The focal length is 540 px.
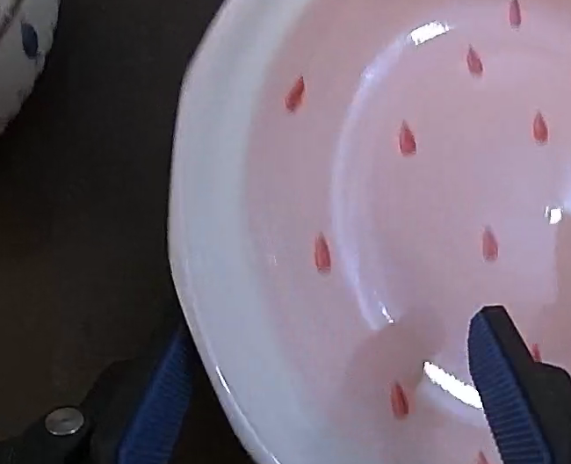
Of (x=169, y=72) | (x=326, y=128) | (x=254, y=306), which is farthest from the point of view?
(x=169, y=72)

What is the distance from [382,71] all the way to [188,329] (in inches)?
3.31

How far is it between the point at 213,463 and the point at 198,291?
0.068 m

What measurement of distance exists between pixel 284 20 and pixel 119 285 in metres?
0.086

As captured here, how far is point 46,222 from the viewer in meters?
0.149

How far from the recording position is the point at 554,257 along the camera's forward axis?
14.4cm

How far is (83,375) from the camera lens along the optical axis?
0.146 meters

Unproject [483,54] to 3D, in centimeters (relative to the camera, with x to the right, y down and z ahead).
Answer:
(5.7, -5.1, 14.3)

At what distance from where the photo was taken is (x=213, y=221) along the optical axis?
113 millimetres

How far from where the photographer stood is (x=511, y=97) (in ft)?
0.472

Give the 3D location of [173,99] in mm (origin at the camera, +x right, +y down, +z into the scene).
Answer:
(-34, -39, 156)

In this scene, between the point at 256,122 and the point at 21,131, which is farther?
the point at 21,131

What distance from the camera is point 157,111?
0.156 metres

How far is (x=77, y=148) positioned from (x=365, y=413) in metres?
0.109

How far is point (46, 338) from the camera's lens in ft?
0.480

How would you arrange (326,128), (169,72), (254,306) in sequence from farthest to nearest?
1. (169,72)
2. (326,128)
3. (254,306)

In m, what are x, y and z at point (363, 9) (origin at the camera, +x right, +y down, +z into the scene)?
(0.020, -0.057, 0.130)

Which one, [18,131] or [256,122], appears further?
[18,131]

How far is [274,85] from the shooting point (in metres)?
0.122

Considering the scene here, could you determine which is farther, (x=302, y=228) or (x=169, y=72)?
(x=169, y=72)

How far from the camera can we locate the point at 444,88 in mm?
143

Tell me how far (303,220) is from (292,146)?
0.018 meters

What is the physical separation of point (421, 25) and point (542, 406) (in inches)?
4.22
